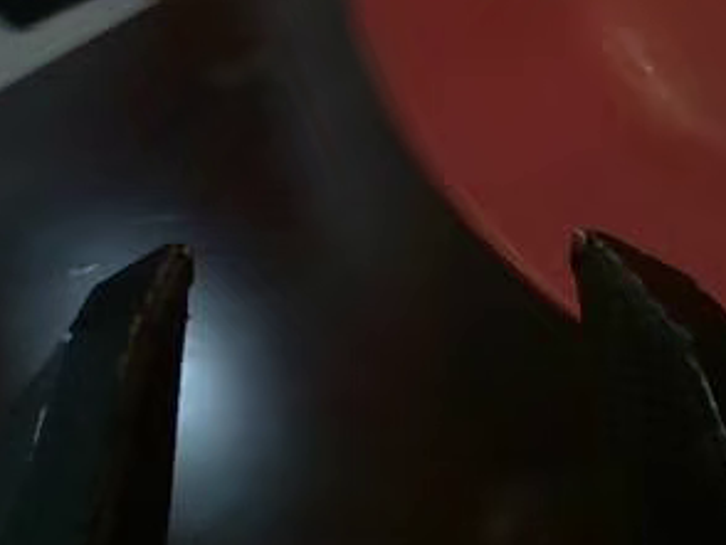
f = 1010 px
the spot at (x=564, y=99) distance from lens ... 19 cm
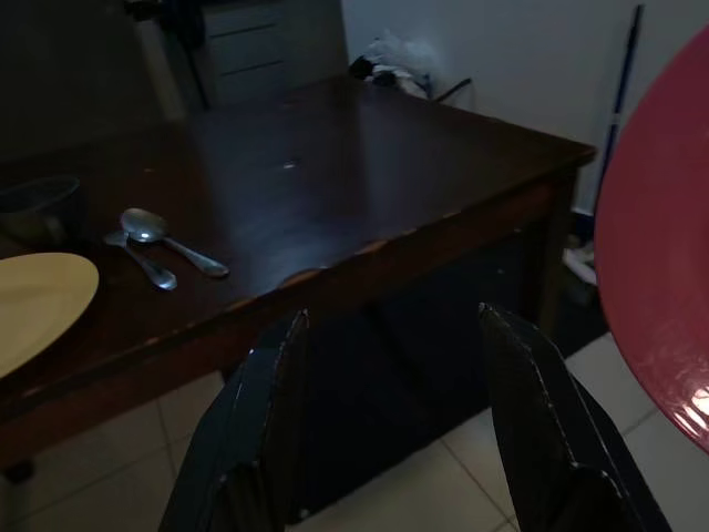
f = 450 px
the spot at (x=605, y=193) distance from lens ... 21 cm
